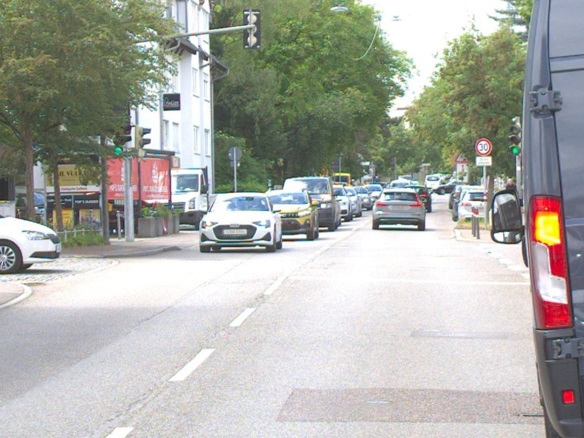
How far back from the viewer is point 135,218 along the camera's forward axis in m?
60.1

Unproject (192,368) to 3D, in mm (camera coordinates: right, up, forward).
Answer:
(-860, -1286, 17270)

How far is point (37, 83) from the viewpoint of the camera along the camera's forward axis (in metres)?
43.5

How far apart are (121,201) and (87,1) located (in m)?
15.8

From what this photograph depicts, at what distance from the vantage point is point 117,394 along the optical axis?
50.3ft

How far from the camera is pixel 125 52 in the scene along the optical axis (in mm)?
44619

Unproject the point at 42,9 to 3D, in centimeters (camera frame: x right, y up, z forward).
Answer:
(-551, 459, 4375)

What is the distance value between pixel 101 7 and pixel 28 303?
18.1 metres

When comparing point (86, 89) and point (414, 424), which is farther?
point (86, 89)

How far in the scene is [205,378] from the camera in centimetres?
1631

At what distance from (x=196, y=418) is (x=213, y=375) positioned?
9.97 feet

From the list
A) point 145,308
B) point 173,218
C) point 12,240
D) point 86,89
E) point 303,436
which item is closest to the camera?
point 303,436

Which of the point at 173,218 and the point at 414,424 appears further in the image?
the point at 173,218

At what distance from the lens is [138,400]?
14.7 metres

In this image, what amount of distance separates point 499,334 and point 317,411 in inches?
309

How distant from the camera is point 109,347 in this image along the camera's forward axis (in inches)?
783

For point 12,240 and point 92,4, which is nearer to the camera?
point 12,240

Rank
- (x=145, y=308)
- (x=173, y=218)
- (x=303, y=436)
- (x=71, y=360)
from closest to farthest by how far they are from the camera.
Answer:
1. (x=303, y=436)
2. (x=71, y=360)
3. (x=145, y=308)
4. (x=173, y=218)

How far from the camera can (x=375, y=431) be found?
12.9 m

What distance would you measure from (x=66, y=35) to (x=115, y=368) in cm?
2660

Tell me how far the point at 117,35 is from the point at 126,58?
1.77 feet

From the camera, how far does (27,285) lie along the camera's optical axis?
30.9 m

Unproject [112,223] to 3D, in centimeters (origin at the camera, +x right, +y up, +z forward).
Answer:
(-462, -12, 5113)
